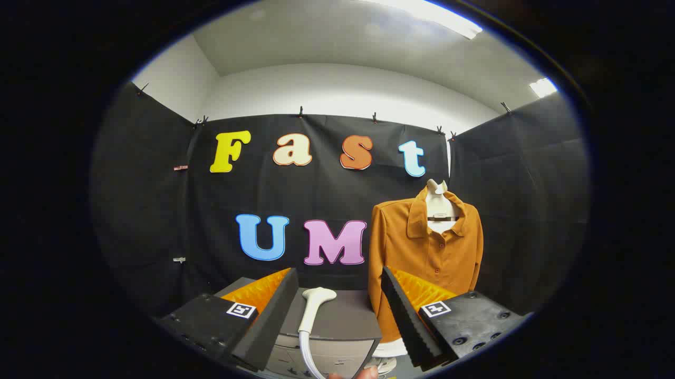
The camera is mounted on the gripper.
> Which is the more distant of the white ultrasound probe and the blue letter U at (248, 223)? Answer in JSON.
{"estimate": "blue letter U"}
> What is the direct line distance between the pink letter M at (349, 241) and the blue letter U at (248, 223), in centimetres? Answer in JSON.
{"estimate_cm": 60.8}
